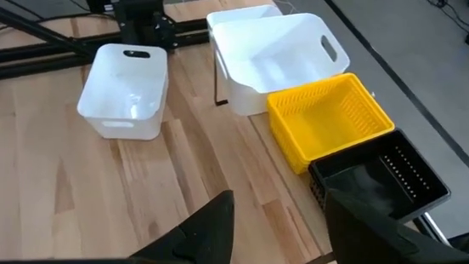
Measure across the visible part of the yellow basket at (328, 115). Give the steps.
Physical span: about 15.7 cm
Edges: (275, 138), (369, 94)
Span in pixels = sqrt((369 - 275)^2 + (138 - 94)^2) = 104 px
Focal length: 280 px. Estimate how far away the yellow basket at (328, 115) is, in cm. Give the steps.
Distance from the camera = focal length * physical span / span in pixels = 280 * 15.7 / 104 = 42.3 cm
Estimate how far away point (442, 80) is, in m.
2.14
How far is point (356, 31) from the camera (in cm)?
229.2
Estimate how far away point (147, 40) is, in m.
0.66
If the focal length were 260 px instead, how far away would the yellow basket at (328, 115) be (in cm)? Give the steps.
Distance from the camera = focal length * physical span / span in pixels = 260 * 15.7 / 104 = 39.2 cm
